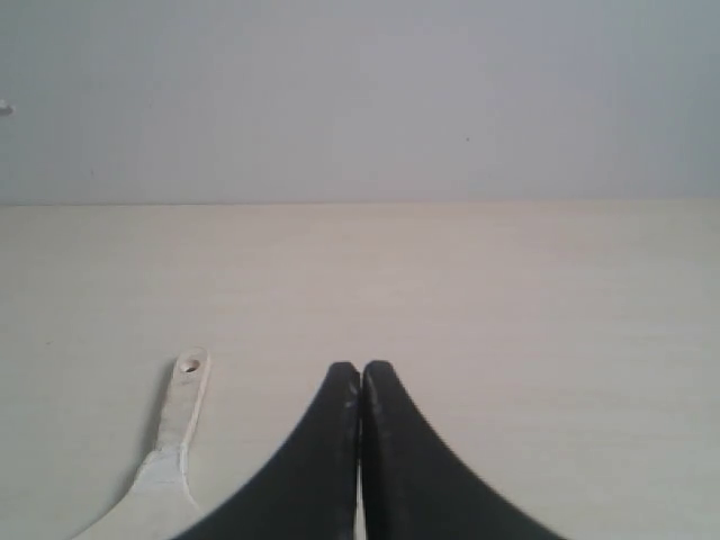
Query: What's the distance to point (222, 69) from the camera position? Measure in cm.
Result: 60.9 cm
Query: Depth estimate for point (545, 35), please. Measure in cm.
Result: 58.0 cm
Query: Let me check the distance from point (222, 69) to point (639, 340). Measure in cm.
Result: 48.8 cm
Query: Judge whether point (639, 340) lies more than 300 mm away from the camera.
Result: Yes
